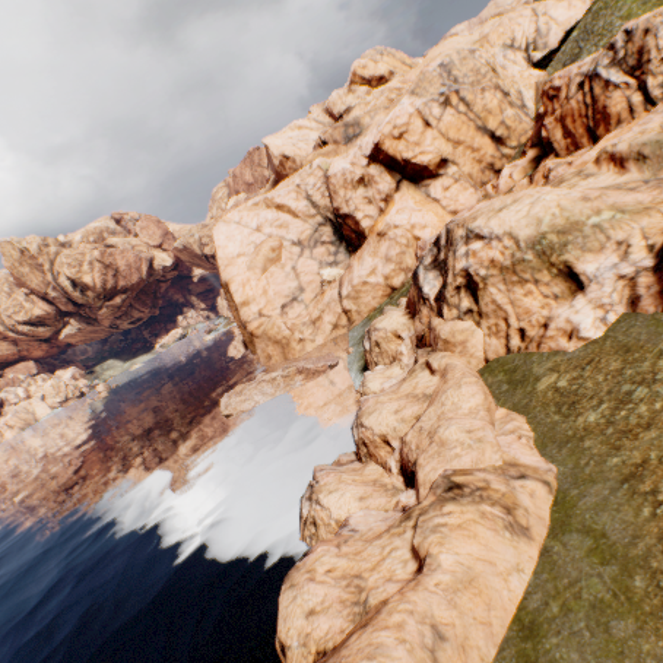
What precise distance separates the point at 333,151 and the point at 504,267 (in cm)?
5246

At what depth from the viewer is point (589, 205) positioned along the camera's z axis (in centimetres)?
2379

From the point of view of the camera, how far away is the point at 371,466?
24.2 meters

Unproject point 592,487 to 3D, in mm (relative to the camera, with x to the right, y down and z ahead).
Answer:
(8342, 4993, 14247)

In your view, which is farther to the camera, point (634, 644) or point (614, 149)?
point (614, 149)

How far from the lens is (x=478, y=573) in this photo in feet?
38.1

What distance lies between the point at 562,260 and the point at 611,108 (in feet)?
89.4

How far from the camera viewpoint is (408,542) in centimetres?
1379

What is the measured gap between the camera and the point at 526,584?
12344mm

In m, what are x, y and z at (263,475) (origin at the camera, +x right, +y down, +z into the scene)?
(-4.69, 10.06, 31.64)

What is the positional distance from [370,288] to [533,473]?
1613 inches

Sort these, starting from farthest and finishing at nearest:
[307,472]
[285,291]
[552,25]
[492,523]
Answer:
[552,25] > [285,291] > [307,472] > [492,523]

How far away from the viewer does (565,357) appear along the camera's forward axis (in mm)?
20817

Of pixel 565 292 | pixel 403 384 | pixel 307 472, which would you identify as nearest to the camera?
pixel 565 292

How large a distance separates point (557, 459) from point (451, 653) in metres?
8.97

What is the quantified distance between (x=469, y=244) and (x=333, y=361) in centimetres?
2331

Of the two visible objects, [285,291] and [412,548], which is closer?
[412,548]

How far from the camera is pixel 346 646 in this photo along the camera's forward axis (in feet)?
32.2

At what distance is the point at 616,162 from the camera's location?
104 ft

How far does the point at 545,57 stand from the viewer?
234 feet

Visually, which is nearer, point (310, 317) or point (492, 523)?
point (492, 523)

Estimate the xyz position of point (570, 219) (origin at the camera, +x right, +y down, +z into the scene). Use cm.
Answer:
(1172, -536, 2327)

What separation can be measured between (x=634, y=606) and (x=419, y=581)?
5189 mm
